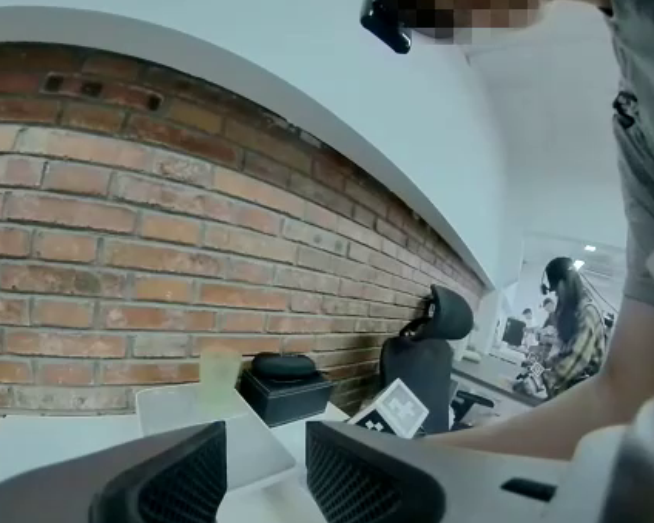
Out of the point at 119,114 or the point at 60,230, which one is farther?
the point at 119,114

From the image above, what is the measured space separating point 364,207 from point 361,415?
2.045 ft

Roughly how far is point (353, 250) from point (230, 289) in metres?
0.412

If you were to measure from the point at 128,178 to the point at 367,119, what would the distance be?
1.657ft

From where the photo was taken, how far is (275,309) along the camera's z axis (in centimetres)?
54.4

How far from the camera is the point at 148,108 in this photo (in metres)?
0.319

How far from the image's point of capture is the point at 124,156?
29.7cm

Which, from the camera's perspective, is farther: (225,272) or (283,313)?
(283,313)

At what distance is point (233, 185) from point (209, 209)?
0.073 m

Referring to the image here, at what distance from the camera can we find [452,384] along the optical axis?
1287 millimetres

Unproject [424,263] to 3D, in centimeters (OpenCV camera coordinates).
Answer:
(47.3, -0.2, 115.1)

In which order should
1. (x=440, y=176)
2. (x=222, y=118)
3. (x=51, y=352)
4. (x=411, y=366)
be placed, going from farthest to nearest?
(x=440, y=176) → (x=411, y=366) → (x=222, y=118) → (x=51, y=352)

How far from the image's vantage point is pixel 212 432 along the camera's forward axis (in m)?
0.067

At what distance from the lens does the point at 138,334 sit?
317 mm

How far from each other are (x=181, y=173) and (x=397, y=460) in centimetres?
48.3

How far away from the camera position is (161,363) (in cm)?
34.6

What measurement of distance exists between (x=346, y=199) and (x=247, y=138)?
32.8cm

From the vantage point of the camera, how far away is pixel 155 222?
343 mm

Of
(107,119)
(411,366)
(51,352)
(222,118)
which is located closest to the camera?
(51,352)

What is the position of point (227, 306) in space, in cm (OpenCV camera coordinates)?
(-20.7, 9.1, 45.2)

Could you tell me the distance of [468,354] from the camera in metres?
1.626

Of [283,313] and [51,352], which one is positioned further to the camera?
[283,313]

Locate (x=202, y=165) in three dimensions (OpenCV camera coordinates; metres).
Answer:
(-0.225, -0.195, 0.402)
